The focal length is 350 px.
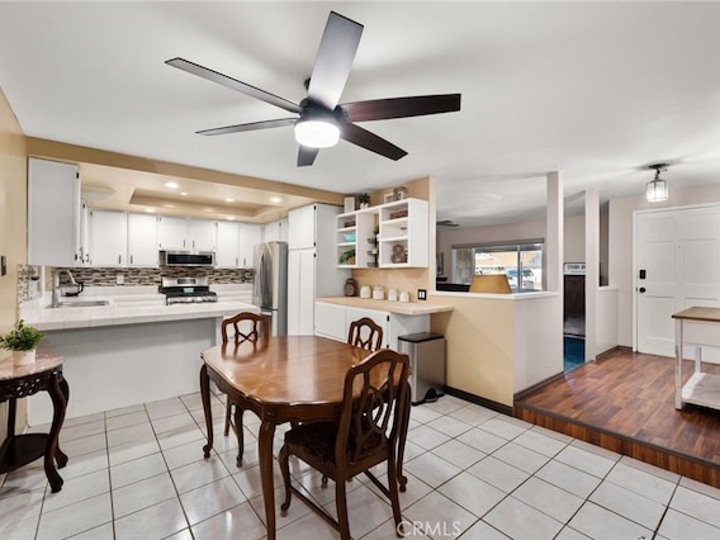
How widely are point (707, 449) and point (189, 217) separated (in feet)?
20.3

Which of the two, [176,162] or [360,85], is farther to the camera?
[176,162]

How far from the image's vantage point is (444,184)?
4.28 metres

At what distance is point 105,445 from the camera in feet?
8.24

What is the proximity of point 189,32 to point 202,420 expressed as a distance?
2.73m

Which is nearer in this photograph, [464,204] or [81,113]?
[81,113]

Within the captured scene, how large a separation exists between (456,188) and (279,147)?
243 centimetres

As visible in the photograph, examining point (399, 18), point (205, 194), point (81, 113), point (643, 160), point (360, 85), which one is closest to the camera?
point (399, 18)

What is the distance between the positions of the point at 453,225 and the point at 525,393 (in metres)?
5.01

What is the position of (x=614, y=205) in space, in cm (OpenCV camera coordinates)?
(367, -93, 504)

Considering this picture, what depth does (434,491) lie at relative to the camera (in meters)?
2.01

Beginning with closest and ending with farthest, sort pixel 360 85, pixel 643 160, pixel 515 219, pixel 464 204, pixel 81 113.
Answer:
pixel 360 85, pixel 81 113, pixel 643 160, pixel 464 204, pixel 515 219

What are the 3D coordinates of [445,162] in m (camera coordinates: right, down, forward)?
(0.84, -1.04, 3.42)

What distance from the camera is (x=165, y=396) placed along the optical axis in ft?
11.0

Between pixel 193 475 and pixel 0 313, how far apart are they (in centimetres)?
149

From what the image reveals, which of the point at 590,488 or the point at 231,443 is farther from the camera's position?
the point at 231,443

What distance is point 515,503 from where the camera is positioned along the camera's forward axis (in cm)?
191

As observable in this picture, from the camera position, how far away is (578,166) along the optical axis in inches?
138

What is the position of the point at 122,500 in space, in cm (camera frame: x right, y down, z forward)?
(-130, 126, 194)

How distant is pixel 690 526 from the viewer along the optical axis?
1.74 metres

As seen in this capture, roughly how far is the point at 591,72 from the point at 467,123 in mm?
794

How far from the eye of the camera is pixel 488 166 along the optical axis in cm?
355

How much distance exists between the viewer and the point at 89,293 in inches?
198
